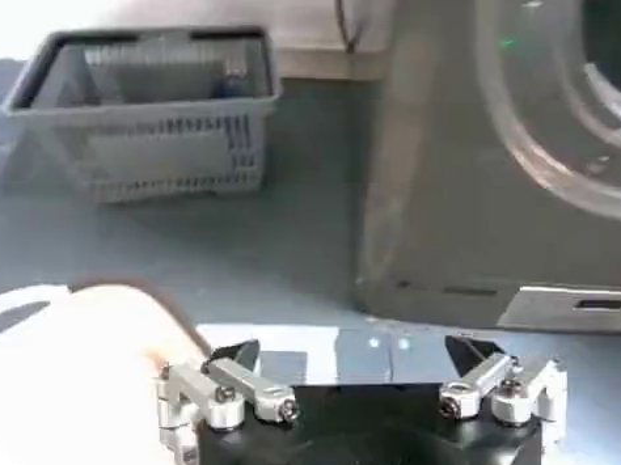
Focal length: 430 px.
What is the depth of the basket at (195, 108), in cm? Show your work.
Real span ≈ 38.7 cm
Edges: (11, 118), (269, 112)
Span in pixels = √((269 − 11)² + (118 − 112)²) = 258 px
Distance from the camera = focal length × real span ÷ span in pixels = 430 × 38.7 ÷ 258 = 64.5 cm
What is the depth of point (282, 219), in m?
0.85
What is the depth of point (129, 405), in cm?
49.2
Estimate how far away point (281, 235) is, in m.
0.82
